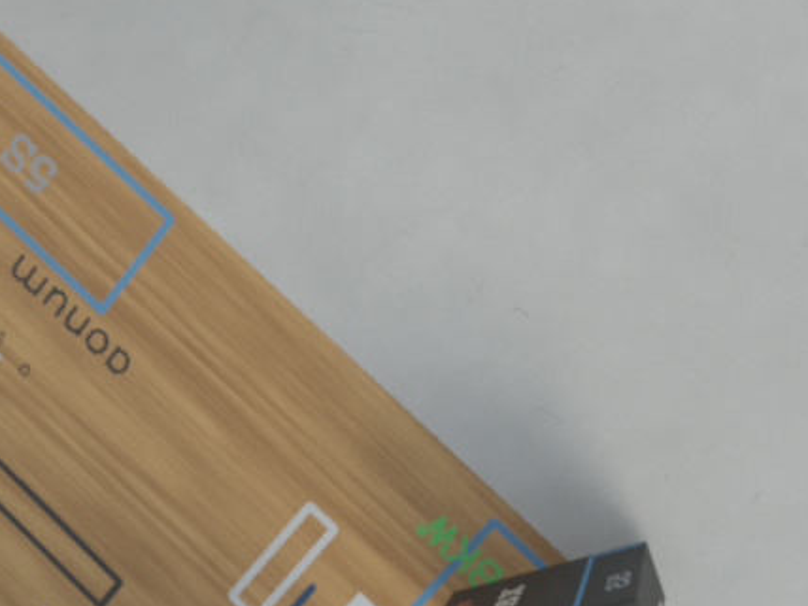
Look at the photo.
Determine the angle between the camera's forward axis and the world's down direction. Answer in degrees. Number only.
18
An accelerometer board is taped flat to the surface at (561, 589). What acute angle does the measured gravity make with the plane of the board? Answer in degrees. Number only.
0
